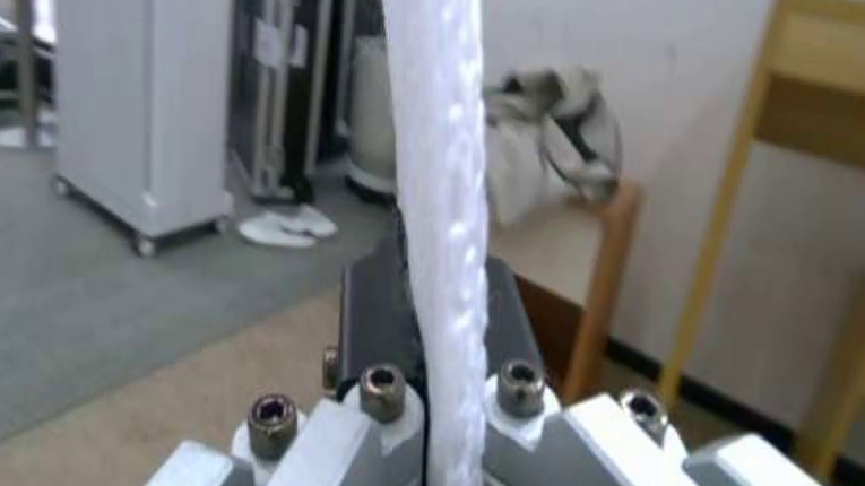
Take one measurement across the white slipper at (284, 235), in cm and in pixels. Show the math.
Actual size ≈ 23.6 cm
Edges: (244, 220), (310, 246)
Apparent size = √((310 − 244)² + (246 − 220)²) = 71 px
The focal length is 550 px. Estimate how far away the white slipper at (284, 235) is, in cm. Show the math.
Depth = focal length × actual size / apparent size = 550 × 23.6 / 71 = 182.8 cm
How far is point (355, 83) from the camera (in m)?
2.323
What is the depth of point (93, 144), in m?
1.744
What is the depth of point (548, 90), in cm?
122.6
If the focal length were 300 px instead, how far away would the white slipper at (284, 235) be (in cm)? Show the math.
Depth = focal length × actual size / apparent size = 300 × 23.6 / 71 = 99.7 cm
